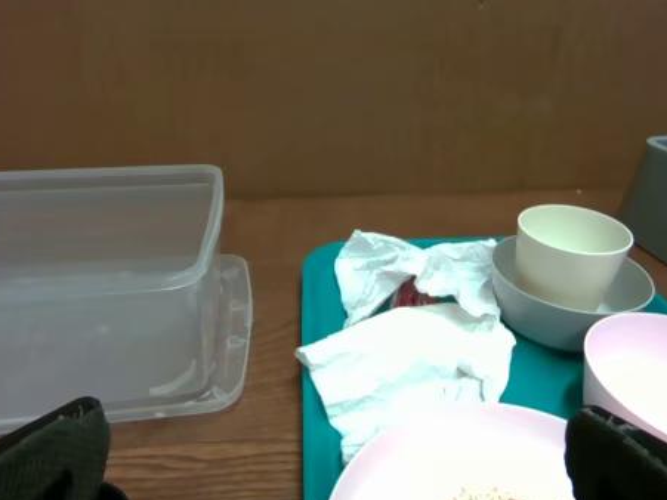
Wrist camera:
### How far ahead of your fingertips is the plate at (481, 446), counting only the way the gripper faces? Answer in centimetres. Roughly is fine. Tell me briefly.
Something like 13 cm.

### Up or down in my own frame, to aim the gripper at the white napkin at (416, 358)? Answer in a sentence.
You'd move down.

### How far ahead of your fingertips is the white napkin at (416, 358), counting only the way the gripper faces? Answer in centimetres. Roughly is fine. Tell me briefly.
Something like 20 cm.

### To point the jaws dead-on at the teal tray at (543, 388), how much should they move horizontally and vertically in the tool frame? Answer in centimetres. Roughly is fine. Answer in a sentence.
It's 14 cm right and 16 cm down.

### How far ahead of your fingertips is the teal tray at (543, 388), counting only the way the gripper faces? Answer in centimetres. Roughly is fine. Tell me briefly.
Something like 19 cm.

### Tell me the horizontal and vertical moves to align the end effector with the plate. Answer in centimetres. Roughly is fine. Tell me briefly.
Approximately 8 cm right and 15 cm down.

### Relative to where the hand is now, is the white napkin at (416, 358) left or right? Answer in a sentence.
The answer is right.

